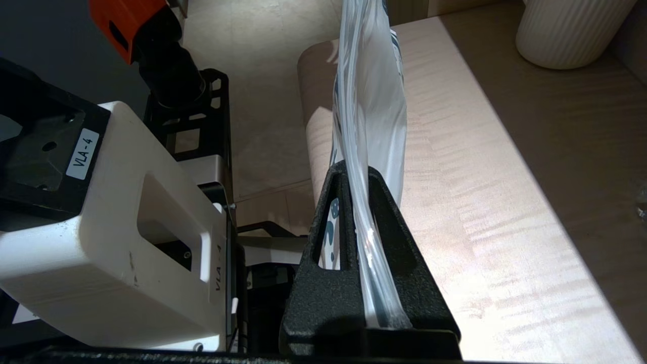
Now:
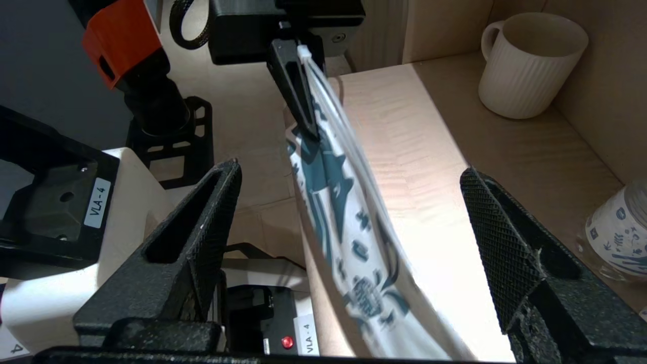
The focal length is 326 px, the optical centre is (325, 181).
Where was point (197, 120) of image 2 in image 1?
[213, 91]
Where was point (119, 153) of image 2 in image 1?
[111, 106]
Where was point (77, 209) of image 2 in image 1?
[59, 158]
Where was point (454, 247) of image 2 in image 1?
[483, 212]
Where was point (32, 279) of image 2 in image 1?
[14, 231]
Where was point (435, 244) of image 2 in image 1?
[462, 209]
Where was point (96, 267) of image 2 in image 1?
[78, 219]
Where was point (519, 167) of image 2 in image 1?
[564, 123]
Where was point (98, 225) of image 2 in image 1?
[82, 177]
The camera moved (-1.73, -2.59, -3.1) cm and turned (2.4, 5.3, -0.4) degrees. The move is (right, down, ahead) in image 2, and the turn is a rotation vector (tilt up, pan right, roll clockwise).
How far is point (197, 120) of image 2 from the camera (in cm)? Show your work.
Same point in image 1: (213, 91)
Lens distortion: small
Corrected for the turn = (213, 91) rotated by (-2.4, -5.3, 0.4) degrees = (180, 102)
Parallax in y = 102 - 120 = -18 px
Pixels from centre = 102 - 181 = -79 px
Depth = (focal length × move down - pixels from centre × move ahead) / parallax = (326 × (-2.59) - (-79) × (-3.1)) / (-18) = (-844.34 - 244.9) / (-18) = -1089.24 / (-18) = 60.5 cm
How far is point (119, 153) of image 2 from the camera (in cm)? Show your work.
Same point in image 1: (111, 106)
Lens distortion: small
Corrected for the turn = (111, 106) rotated by (-2.4, -5.3, 0.4) degrees = (68, 114)
Parallax in x = 68 - 119 = -51 px
Pixels from centre = 68 - 325 = -257 px
Depth = (focal length × move right - pixels from centre × move ahead) / parallax = (326 × (-1.73) - (-257) × (-3.1)) / (-51) = (-563.98 - 796.7) / (-51) = -1360.68 / (-51) = 26.7 cm
